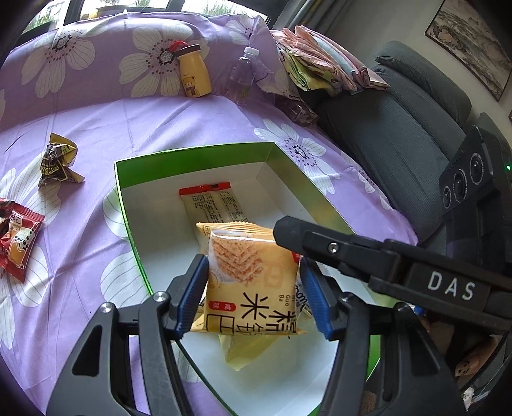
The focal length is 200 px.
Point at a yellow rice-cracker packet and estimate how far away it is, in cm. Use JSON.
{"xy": [253, 282], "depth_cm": 9.5}
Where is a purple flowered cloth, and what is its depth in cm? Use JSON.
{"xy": [96, 128], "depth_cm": 22.7}
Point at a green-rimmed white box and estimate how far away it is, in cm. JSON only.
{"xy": [192, 154], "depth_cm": 18.9}
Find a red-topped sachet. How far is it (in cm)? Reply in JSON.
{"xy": [213, 205], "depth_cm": 22.3}
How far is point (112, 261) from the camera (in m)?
0.148
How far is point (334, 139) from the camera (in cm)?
66.1
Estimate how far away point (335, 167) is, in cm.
49.1
